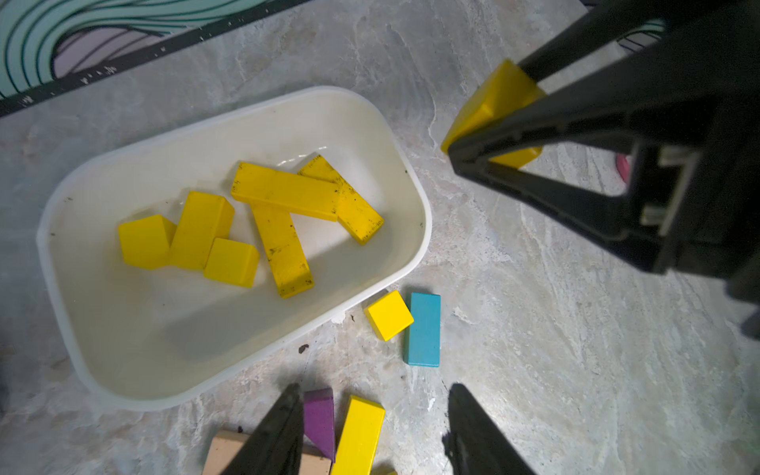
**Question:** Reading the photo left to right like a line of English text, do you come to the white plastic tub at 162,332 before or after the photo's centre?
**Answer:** Before

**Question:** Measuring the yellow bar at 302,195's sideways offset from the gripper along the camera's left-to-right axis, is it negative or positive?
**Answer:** Negative

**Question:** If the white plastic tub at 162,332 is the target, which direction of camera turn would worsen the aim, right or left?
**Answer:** Right

